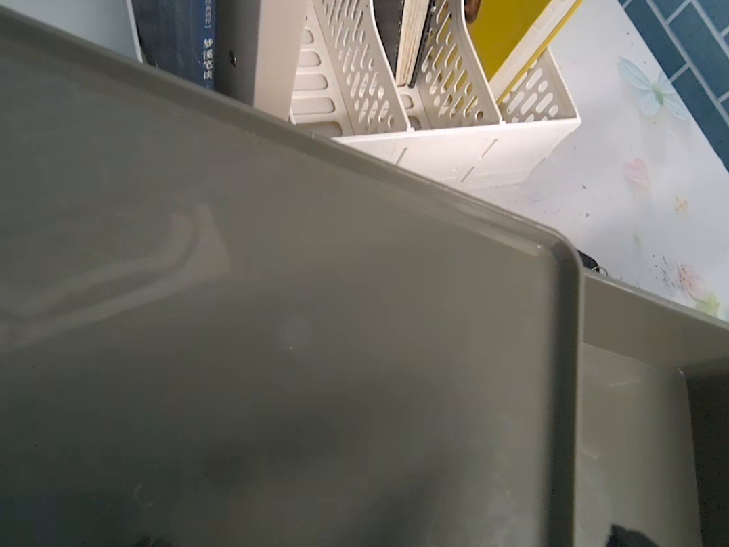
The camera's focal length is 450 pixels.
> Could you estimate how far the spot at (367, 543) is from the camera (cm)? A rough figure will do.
~11 centimeters
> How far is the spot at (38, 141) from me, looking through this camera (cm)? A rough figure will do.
~12 centimeters
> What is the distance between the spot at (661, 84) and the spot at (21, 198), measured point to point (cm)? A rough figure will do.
~70 centimeters
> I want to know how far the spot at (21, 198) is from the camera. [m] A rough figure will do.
~0.12 meters
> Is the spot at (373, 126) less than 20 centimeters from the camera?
no
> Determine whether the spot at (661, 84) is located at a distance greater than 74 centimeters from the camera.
no
